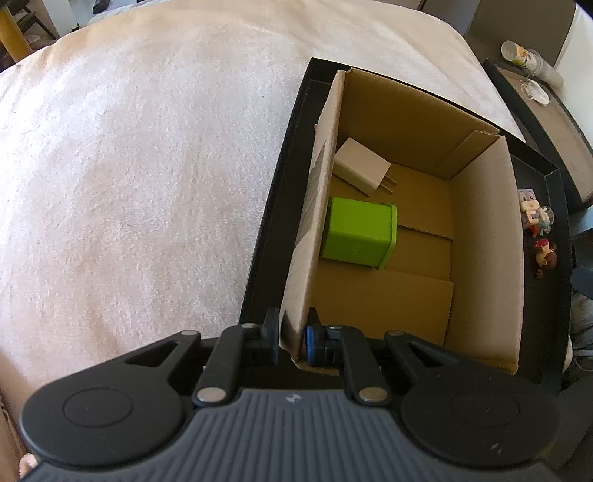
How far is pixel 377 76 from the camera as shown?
0.544 ft

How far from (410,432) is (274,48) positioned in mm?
403

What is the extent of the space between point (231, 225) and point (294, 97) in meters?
0.166

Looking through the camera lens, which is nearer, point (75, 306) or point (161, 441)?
point (161, 441)

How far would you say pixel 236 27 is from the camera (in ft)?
1.008

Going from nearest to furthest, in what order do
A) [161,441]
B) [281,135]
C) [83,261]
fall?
[161,441], [83,261], [281,135]

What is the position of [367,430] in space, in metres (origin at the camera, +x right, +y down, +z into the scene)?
(0.015, 0.037, 0.045)

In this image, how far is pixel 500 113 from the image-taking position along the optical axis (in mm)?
306

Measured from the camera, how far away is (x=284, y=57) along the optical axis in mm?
296

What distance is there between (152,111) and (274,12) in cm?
26.9

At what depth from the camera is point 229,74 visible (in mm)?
280

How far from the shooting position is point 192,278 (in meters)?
0.214

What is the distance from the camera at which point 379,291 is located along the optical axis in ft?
0.700

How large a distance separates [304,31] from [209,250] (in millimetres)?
347

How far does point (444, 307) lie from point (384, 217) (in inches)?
4.16

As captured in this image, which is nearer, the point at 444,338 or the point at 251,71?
the point at 444,338

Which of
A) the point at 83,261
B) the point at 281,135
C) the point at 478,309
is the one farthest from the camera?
the point at 281,135

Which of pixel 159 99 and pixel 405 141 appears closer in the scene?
pixel 405 141

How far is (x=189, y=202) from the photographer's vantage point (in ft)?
0.755

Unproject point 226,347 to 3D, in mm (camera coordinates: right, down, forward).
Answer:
(-21, 32, 83)

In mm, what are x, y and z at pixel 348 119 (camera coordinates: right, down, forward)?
(47, -109, 212)

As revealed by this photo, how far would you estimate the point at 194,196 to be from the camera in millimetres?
232
